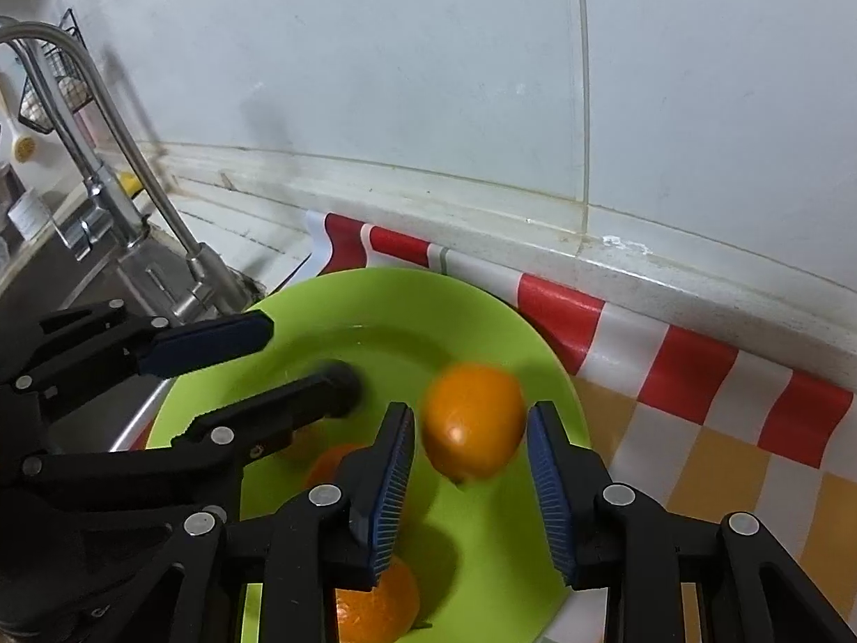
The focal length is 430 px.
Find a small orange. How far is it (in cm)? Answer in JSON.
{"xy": [473, 411], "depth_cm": 10.6}
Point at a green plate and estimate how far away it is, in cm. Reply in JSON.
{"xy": [473, 547], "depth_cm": 14.1}
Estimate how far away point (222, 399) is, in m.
0.196
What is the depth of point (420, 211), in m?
0.222
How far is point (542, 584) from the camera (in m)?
0.120
